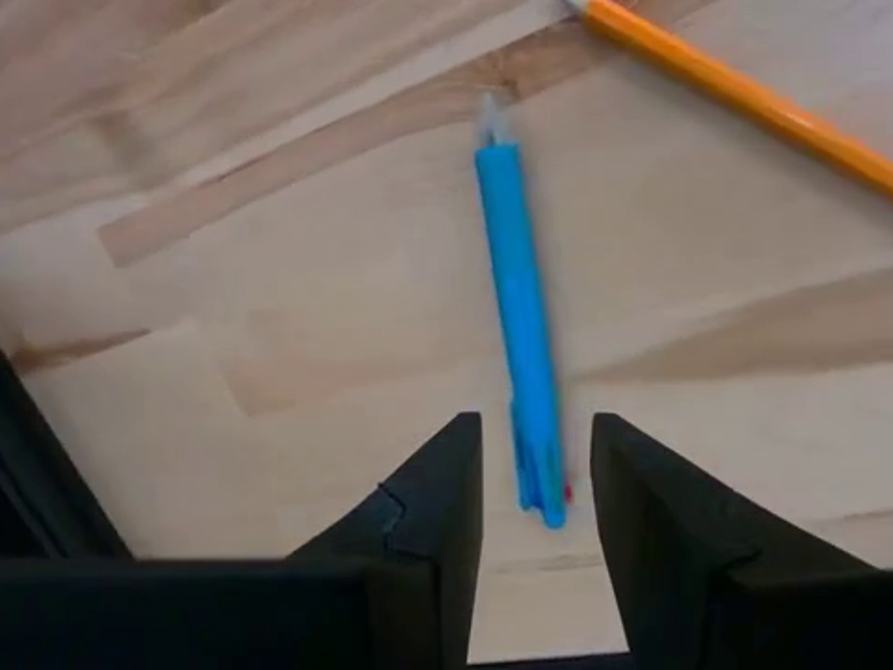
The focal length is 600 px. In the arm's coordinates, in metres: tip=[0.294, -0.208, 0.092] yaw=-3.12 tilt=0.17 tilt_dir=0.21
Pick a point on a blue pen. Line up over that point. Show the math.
Blue pen: pixel (519, 313)
Spot straight below the gripper: (570, 293)
Offset right in the picture ~ -0.015 m
Offset up in the picture ~ -0.005 m
Picture right, in the arm's axes = (cos(yaw), sin(yaw)) = (cos(-3.12), sin(-3.12)) = (-1.000, -0.022)
Picture up, in the arm's axes = (-sin(yaw), cos(yaw)) = (0.022, -1.000)
Move = offset right * picture right + offset up * picture up = -0.015 * (-1.000, -0.022) + (-0.005) * (0.022, -1.000) = (0.015, 0.005) m
Goal = tip + move = (0.294, -0.208) + (0.015, 0.005) = (0.309, -0.203) m
Length of the move = sqrt(0.015**2 + 0.005**2) = 0.016 m
Lined up already (within 0.02 m)? 0.016 < 0.02, so yes
